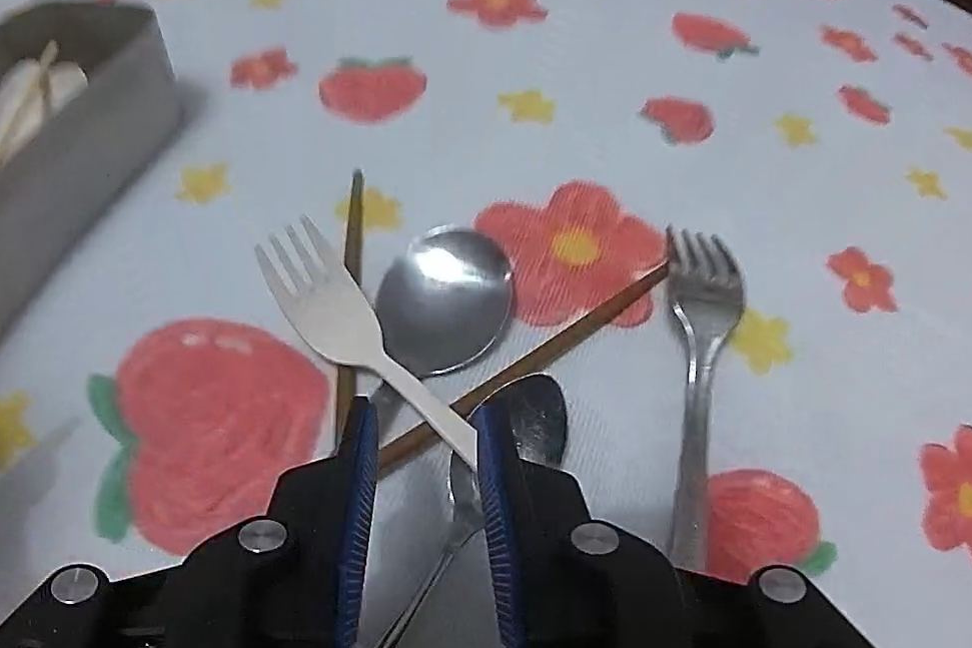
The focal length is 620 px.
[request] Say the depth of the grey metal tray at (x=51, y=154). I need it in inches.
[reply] 8 in.
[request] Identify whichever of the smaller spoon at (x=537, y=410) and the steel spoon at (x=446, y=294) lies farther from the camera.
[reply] The steel spoon.
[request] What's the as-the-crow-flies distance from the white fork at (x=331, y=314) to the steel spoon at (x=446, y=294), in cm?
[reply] 4 cm.
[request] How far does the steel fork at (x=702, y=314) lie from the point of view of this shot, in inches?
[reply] 7 in.
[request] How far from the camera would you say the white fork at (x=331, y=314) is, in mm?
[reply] 196 mm.
